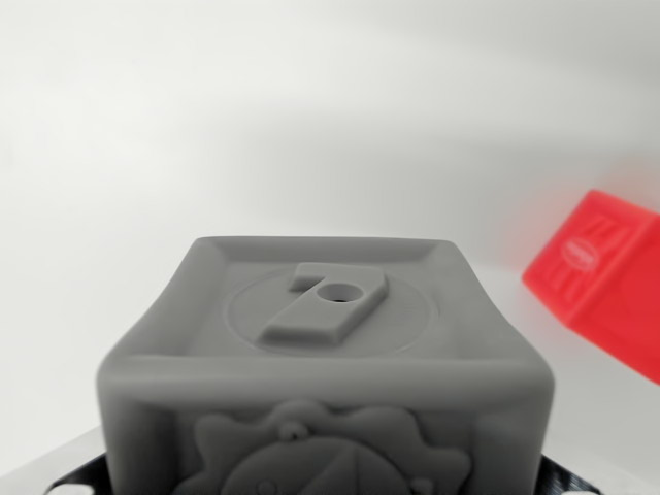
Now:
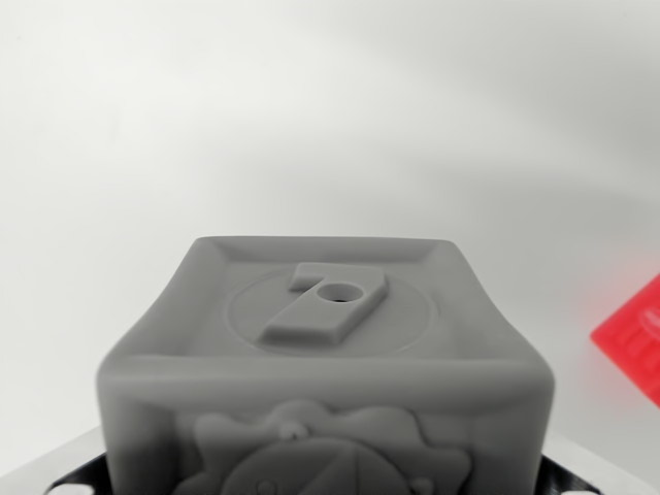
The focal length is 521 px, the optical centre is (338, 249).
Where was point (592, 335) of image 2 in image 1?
[523, 277]
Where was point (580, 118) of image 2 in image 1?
[462, 57]
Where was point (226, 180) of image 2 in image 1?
[126, 182]
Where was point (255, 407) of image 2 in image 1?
moved
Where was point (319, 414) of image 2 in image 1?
moved
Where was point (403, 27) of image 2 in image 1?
out of view
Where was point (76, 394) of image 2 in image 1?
[33, 414]
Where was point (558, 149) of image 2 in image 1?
[447, 93]
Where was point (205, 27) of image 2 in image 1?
[73, 34]
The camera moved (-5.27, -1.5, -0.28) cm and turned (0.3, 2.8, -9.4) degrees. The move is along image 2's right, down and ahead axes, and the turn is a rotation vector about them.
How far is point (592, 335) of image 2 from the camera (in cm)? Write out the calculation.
Same point in image 1: (523, 277)
Lens distortion: small
Without the rotation = (523, 277) rotated by (-0.3, -2.8, 9.4) degrees = (488, 307)
Parallax in x = 488 - 592 = -104 px
Pixels from centre = 488 - 338 = 150 px
Depth = (focal length * move right - pixels from centre * move ahead) / parallax = (521 * (-5.27) - 150 * (-0.28)) / (-104) = (-2745.67 - (-42)) / (-104) = -2703.67 / (-104) = 26.0 cm
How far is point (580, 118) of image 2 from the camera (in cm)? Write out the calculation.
Same point in image 1: (462, 57)
Lens distortion: small
Without the rotation = (462, 57) rotated by (-0.3, -2.8, 9.4) degrees = (464, 83)
Parallax in x = 464 - 580 = -116 px
Pixels from centre = 464 - 338 = 126 px
Depth = (focal length * move right - pixels from centre * move ahead) / parallax = (521 * (-5.27) - 126 * (-0.28)) / (-116) = (-2745.67 - (-35.28)) / (-116) = -2710.39 / (-116) = 23.4 cm
